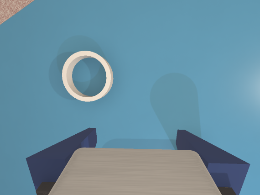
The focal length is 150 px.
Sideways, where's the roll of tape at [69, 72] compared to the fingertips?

13.1 centimeters to the left

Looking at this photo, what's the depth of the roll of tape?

29.7 centimeters

